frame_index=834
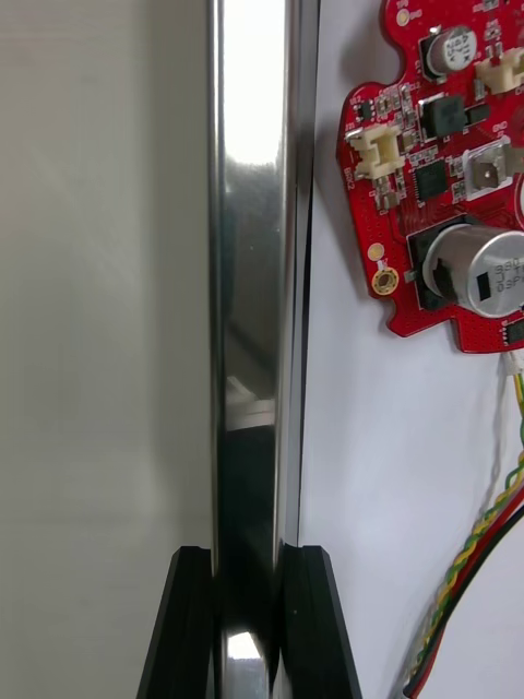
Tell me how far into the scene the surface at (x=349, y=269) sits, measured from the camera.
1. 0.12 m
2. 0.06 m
1
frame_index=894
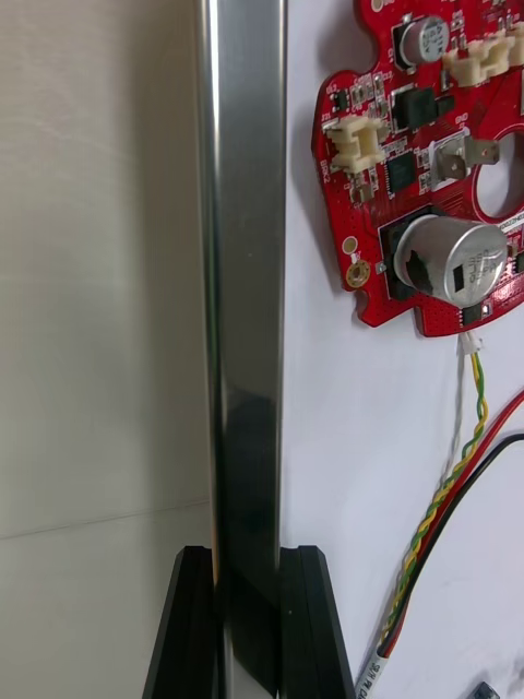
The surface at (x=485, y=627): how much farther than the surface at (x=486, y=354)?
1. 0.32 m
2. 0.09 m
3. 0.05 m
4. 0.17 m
3
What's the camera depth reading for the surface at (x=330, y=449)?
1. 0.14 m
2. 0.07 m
1
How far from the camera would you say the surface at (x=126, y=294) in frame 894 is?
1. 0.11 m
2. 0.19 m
1
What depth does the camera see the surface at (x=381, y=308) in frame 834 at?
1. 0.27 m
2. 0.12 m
2
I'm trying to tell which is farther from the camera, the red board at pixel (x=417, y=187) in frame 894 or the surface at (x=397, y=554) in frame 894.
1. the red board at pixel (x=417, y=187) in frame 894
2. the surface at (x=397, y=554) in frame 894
2
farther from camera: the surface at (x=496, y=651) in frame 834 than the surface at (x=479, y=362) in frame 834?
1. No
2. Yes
2
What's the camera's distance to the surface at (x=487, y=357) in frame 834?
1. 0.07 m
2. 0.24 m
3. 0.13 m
3
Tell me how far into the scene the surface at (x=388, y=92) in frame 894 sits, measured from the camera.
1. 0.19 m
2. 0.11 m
2
